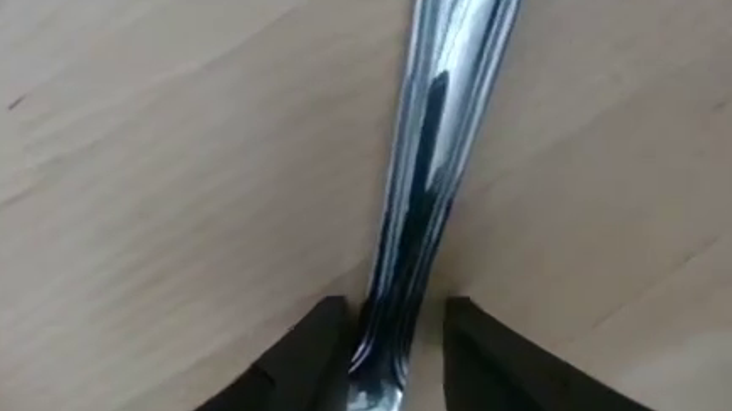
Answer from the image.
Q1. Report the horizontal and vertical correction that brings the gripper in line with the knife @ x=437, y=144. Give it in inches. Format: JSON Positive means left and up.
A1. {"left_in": -0.2, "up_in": 1.4}

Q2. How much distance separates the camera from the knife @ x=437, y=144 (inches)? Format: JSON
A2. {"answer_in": 3.7}

